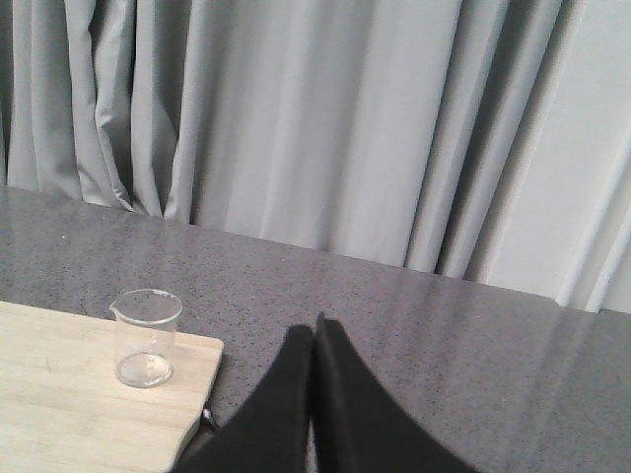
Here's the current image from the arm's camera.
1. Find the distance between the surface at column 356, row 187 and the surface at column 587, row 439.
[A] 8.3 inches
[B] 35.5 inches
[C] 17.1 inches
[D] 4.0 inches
[C]
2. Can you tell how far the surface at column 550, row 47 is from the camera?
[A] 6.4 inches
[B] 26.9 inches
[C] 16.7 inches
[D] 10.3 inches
[B]
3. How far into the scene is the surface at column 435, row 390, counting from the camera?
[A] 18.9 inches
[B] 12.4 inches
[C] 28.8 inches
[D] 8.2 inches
[A]
